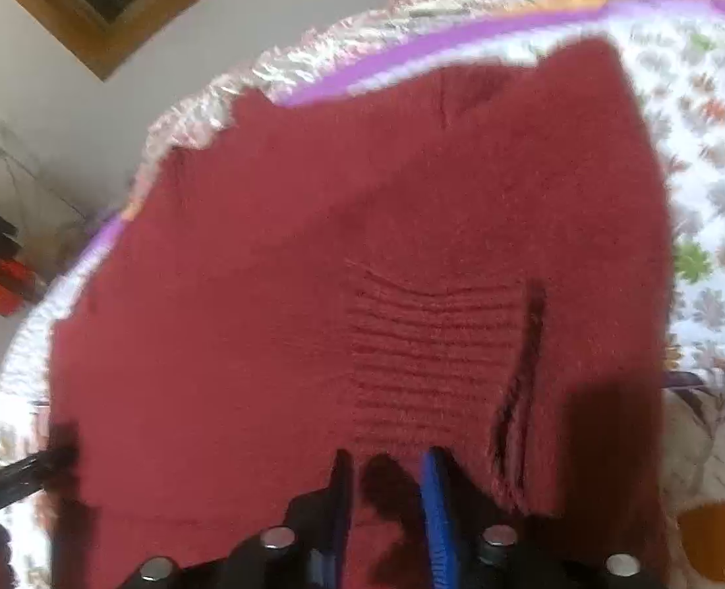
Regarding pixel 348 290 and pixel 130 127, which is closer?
pixel 348 290

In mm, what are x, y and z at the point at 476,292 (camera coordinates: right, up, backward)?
(36, 1, -125)

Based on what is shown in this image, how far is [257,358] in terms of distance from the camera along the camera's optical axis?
178mm

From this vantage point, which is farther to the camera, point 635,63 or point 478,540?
point 635,63

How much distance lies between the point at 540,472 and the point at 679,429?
47 millimetres

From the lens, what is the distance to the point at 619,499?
8.5 cm

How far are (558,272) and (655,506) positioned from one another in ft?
0.249

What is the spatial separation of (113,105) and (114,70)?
7.95 inches

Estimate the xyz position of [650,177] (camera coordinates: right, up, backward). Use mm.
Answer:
(85, 39, -96)

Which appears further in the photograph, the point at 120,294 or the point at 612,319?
the point at 120,294

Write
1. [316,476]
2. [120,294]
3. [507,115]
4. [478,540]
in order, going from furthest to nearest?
[120,294], [316,476], [507,115], [478,540]

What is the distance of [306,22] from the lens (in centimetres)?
139.1

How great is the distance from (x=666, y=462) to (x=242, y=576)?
0.118 m

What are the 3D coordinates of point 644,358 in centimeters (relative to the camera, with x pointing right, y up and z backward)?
(7.8, -1.5, -9.1)

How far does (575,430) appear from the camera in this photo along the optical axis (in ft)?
0.318

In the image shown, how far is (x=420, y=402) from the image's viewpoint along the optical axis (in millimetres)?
125

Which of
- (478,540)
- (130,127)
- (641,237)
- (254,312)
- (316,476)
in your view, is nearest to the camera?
(478,540)

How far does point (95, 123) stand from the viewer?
5.489ft

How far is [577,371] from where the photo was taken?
0.101 m

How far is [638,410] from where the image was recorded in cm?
8.8

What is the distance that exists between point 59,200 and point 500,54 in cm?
268.8

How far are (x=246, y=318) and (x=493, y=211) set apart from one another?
12.3 centimetres

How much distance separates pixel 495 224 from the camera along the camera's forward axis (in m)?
0.124
